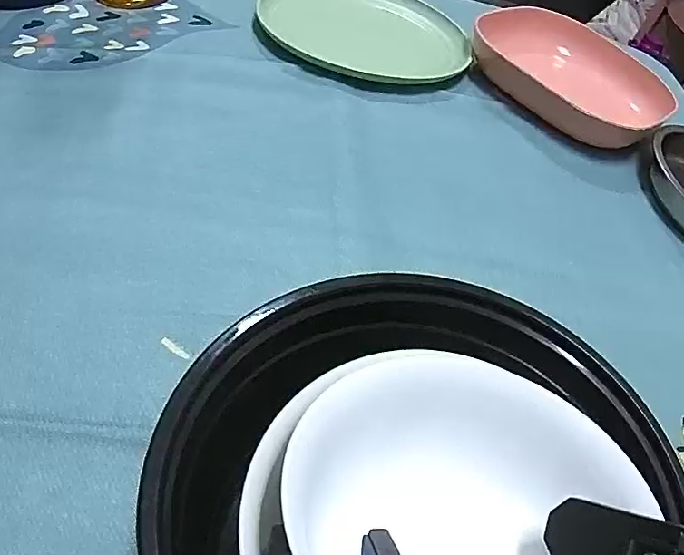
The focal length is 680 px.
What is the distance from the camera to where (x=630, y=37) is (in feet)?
4.139

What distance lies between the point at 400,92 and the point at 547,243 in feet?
0.426

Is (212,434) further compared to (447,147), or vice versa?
(447,147)

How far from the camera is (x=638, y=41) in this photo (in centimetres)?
113.2

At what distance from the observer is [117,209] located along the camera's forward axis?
11.10 inches

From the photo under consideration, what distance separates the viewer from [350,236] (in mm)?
299

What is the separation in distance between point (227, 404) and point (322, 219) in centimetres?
14.1

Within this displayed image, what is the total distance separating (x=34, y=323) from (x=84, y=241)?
0.148ft

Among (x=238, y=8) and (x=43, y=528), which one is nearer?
(x=43, y=528)

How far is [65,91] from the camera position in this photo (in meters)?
0.335

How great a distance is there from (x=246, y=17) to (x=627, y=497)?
37.0 cm

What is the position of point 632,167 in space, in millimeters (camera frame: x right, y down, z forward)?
(184, -75, 404)

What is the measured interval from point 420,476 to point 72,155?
0.224m

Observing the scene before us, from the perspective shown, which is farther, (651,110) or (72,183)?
(651,110)

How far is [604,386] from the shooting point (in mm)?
214

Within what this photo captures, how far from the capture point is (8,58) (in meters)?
0.349

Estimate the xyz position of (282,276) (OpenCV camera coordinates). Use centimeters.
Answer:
(-2.4, -0.1, 27.5)

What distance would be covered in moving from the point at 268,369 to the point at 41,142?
0.631 ft

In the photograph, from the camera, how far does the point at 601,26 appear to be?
1.332 m

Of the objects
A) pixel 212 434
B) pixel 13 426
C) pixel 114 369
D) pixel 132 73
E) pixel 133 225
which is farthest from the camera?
pixel 132 73

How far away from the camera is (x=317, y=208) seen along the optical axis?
0.307 metres

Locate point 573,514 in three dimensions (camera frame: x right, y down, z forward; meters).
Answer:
(0.060, 0.058, 0.158)

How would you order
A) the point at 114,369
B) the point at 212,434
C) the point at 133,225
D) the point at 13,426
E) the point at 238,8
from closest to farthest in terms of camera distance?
1. the point at 212,434
2. the point at 13,426
3. the point at 114,369
4. the point at 133,225
5. the point at 238,8
